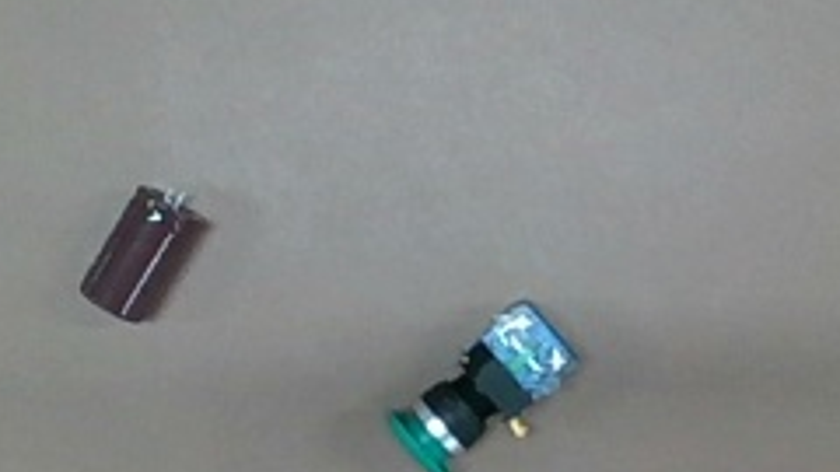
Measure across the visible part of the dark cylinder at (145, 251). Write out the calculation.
Actual size ≈ 5.7 cm
Edge pixels: (109, 312), (181, 193)
Apparent size = √((181 − 109)² + (312 − 193)²) = 139 px
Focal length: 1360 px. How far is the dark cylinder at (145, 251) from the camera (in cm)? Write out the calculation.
Distance from the camera = focal length × actual size / apparent size = 1360 × 5.7 / 139 = 55.8 cm
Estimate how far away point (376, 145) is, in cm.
57.2
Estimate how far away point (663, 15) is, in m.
0.564
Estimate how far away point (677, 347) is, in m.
0.575
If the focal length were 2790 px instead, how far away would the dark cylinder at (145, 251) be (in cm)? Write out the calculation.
Distance from the camera = focal length × actual size / apparent size = 2790 × 5.7 / 139 = 114.4 cm
